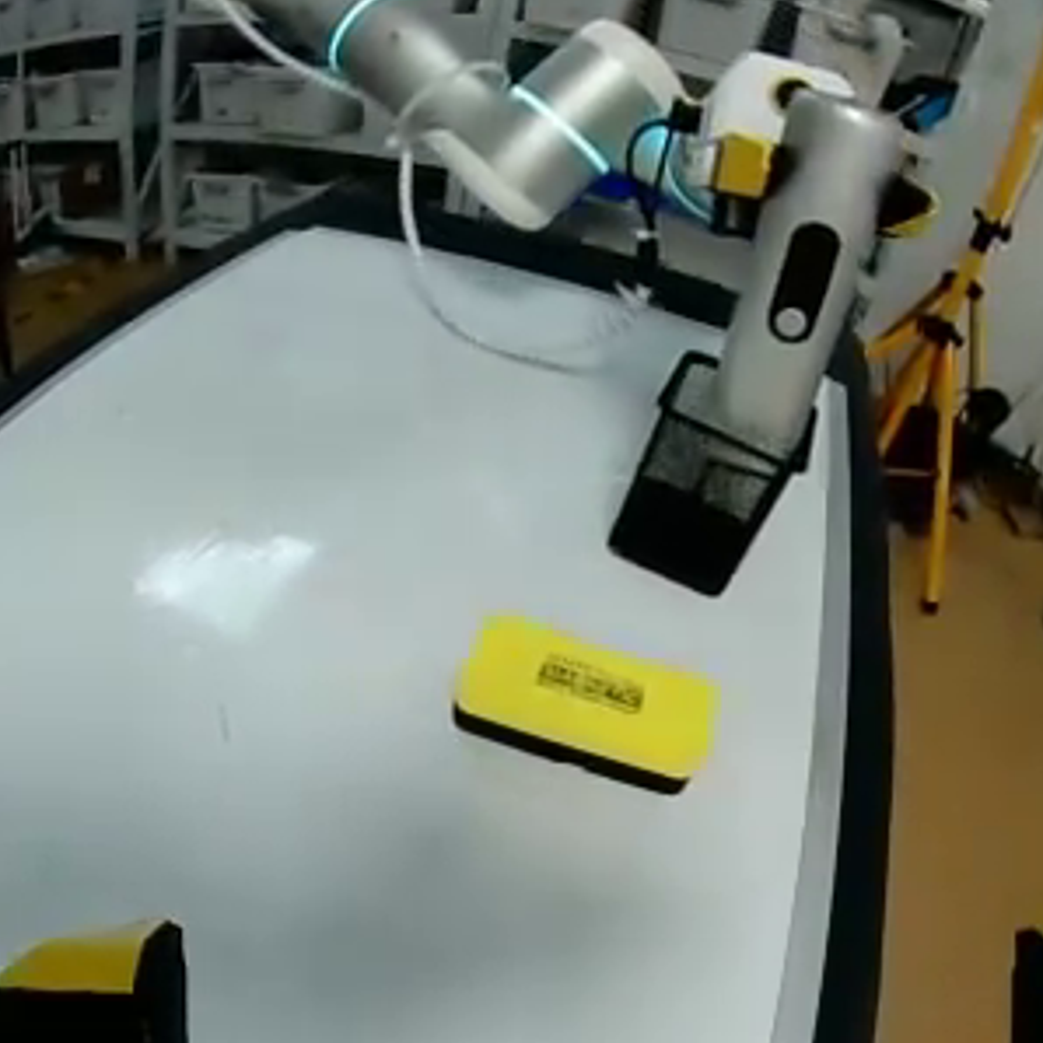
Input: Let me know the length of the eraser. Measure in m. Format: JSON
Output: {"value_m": 0.11}
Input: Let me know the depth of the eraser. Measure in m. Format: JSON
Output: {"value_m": 0.31}
